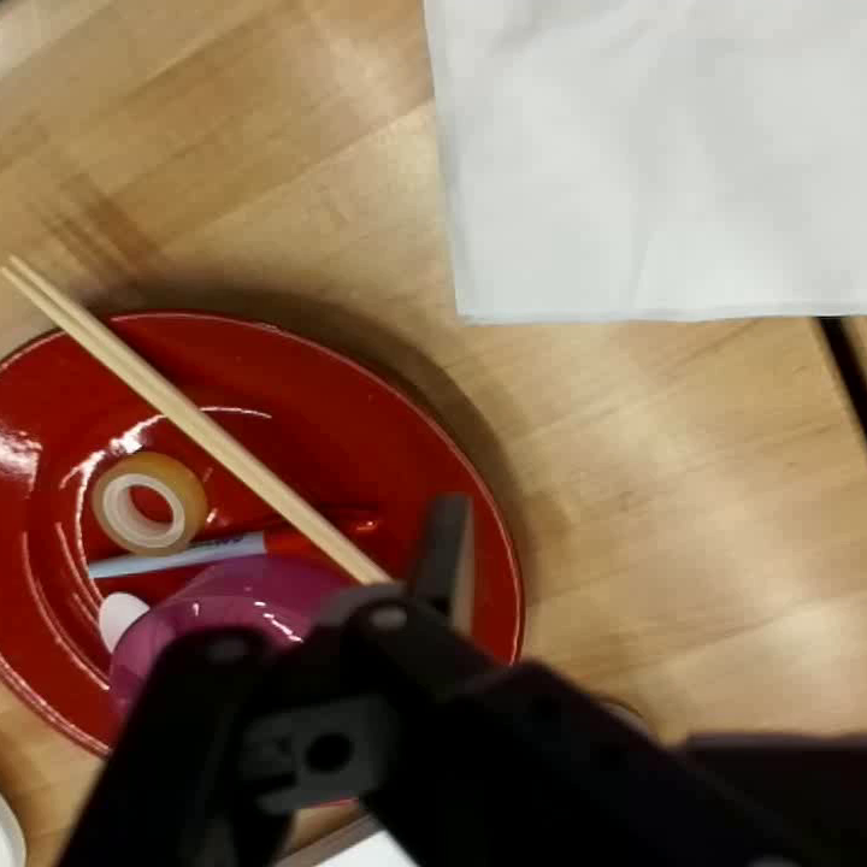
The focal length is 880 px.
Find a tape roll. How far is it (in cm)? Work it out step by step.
Pixel: (147, 537)
Endpoints: (111, 466), (189, 543)
Span in the image = √((189 − 111)² + (543 − 466)²) = 110 px
Physical span ≈ 4.6 cm
Depth = focal length × physical span ÷ span in the image = 880 × 4.6 ÷ 110 = 36.8 cm
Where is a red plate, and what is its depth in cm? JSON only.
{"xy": [51, 419], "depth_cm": 36.1}
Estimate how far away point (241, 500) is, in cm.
38.4
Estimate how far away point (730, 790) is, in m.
0.08
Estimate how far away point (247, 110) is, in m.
0.32
